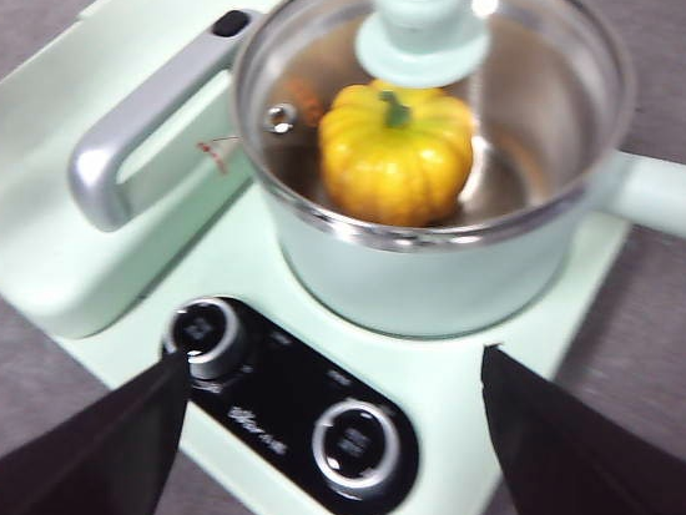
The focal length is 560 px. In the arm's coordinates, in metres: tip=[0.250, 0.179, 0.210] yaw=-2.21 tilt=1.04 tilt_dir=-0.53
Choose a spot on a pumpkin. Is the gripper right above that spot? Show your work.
Pumpkin: at (396, 156)
Going straight down, the gripper lands at: (388, 503)
Error right in the image ~ 0.016 m
Error up in the image ~ 0.136 m
Image right, in the arm's axes = (cos(yaw), sin(yaw)) = (cos(-2.21), sin(-2.21)) = (-0.597, -0.803)
Image up, in the arm's axes = (-sin(yaw), cos(yaw)) = (0.803, -0.597)
Move = error right * image right + error up * image up = 0.016 * (-0.597, -0.803) + 0.136 * (0.803, -0.597) = (0.100, -0.094) m
New position = tip + move = (0.250, 0.179) + (0.100, -0.094) = (0.350, 0.085) m
Length of the move = sqrt(0.100**2 + (-0.094)**2) = 0.137 m
Lined up (within 0.02 m)? 0.137 >= 0.02, so no
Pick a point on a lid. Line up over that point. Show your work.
Lid: at (423, 28)
Going straight down, the gripper lands at: (388, 503)
Error right in the image ~ 0.030 m
Error up in the image ~ 0.128 m
Image right, in the arm's axes = (cos(yaw), sin(yaw)) = (cos(-2.21), sin(-2.21)) = (-0.597, -0.803)
Image up, in the arm's axes = (-sin(yaw), cos(yaw)) = (0.803, -0.597)
Move = error right * image right + error up * image up = 0.030 * (-0.597, -0.803) + 0.128 * (0.803, -0.597) = (0.085, -0.101) m
New position = tip + move = (0.250, 0.179) + (0.085, -0.101) = (0.335, 0.078) m
Length of the move = sqrt(0.085**2 + (-0.101)**2) = 0.132 m
Already lined up (within 0.02 m)? 0.132 >= 0.02, so no
